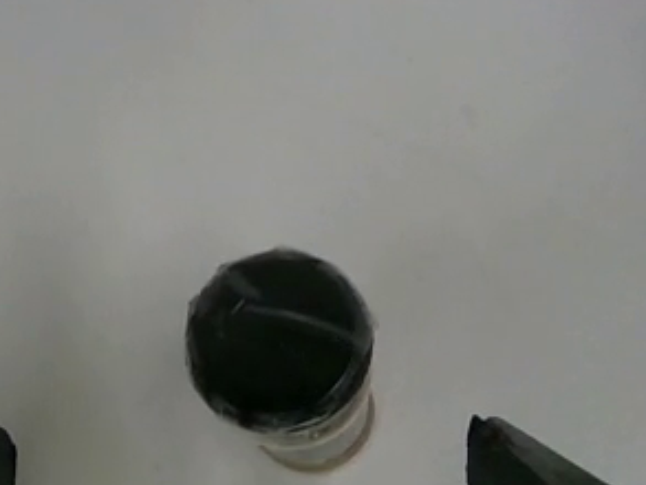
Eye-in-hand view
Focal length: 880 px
Prompt: So how far is the surface at x=51, y=195 from the surface at x=98, y=278? No need to be exact.
Response: 4 centimeters.

Prompt: What distance separates the surface at x=40, y=466 from the camera? No need to be exact.
Response: 28 centimeters.

Prompt: So how far away from us is the surface at x=274, y=267 in this picture? No need to be exact.
Response: 19 centimeters.

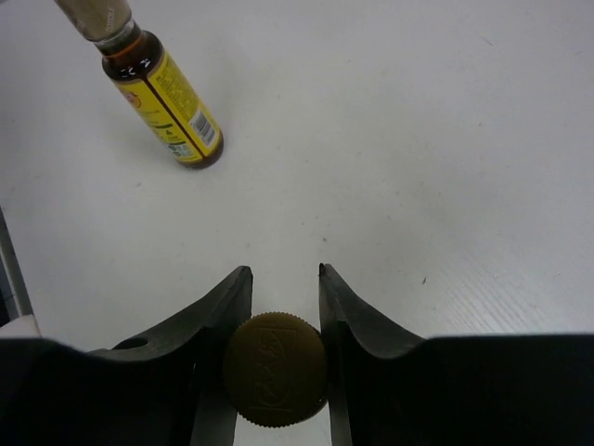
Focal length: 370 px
Prompt: So how far is the surface at x=339, y=337 from the surface at x=108, y=432? No need to be exact.
Response: 5 centimeters.

Prompt: What distance separates the surface at x=511, y=115 from the camera? No need to be exact.
Response: 27 centimeters.

Prompt: So how far away from us is the surface at x=547, y=232 in this picture? No need to be exact.
Response: 24 centimeters.

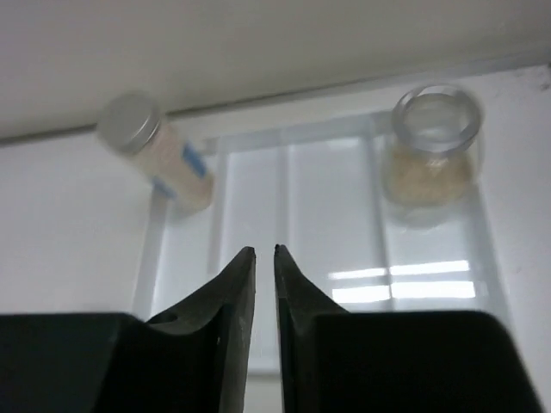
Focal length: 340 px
Prompt: So how far is the surface at x=164, y=79 from the surface at x=312, y=54? No need to be exact.
Response: 20 centimeters.

Prompt: What distance separates the surface at x=269, y=173 from the camera? No need to be exact.
Response: 41 centimeters.

Prompt: So how far away from us is the surface at x=60, y=379 in this picture? No need to be exact.
Response: 3 centimeters.

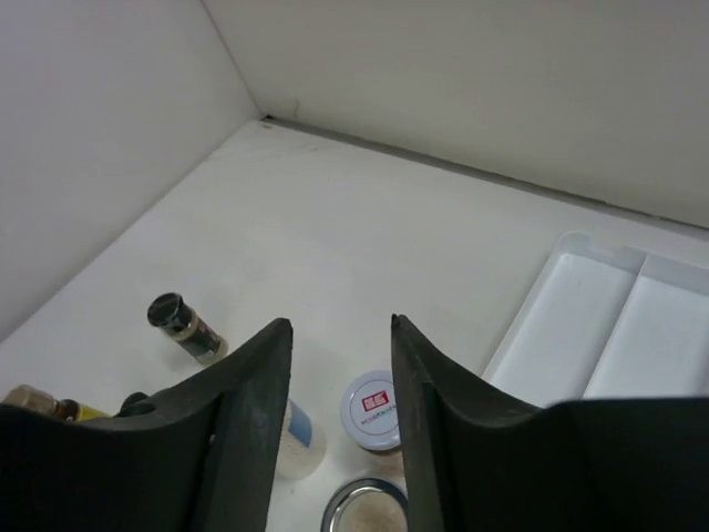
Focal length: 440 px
Prompt: So how far is the surface at x=541, y=207 from the surface at x=556, y=72? No need to be exact.
Response: 16 centimeters.

Prompt: What distance separates the surface at x=227, y=59 from the camera? No need to be exact.
Response: 78 centimeters.

Prompt: So how far away from us is the surface at x=187, y=37 in this picture? No need to be exact.
Response: 71 centimeters.

